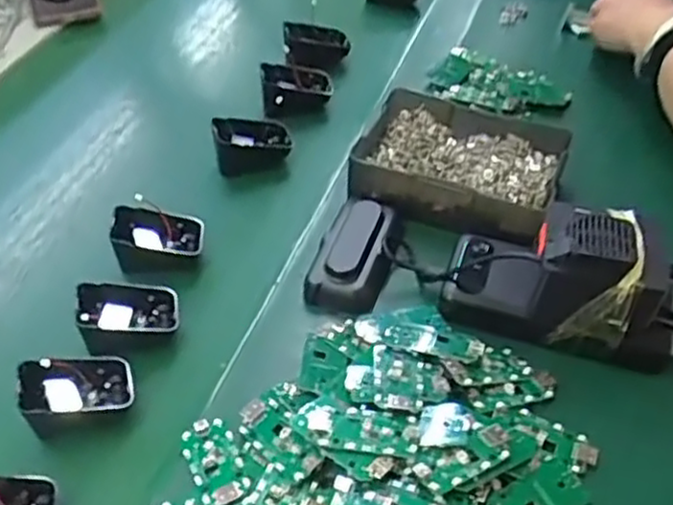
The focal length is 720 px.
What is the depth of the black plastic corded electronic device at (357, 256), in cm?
53.2
